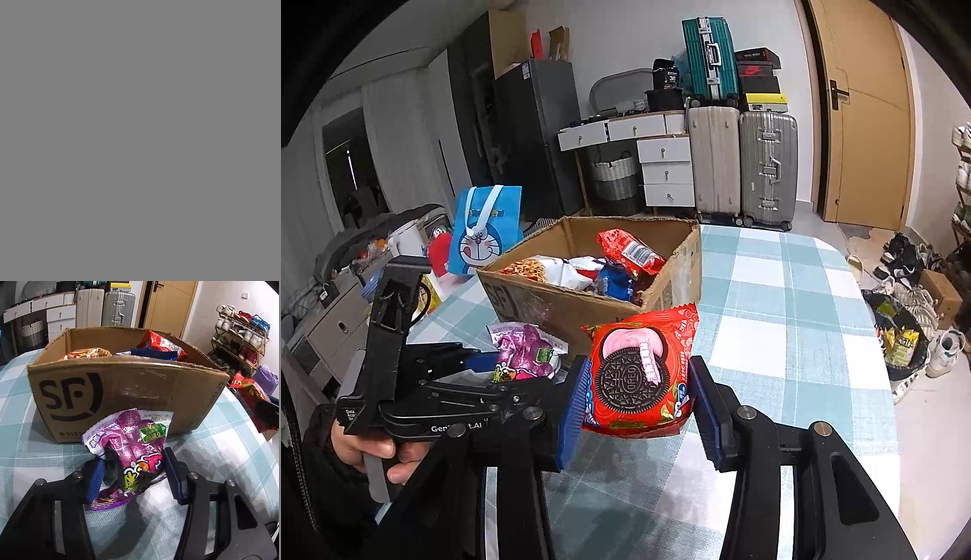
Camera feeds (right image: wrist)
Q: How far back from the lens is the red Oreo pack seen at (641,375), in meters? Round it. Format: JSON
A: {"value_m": 0.11}
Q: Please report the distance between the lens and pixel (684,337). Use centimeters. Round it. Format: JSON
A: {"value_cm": 12}
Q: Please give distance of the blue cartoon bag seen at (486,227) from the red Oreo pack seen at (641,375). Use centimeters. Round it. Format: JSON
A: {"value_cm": 72}
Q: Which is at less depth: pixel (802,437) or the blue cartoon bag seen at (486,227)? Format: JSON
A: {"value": "pixel (802,437)"}
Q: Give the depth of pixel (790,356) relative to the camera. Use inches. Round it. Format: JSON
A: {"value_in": 10}
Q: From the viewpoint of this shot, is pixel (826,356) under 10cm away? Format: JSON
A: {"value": false}
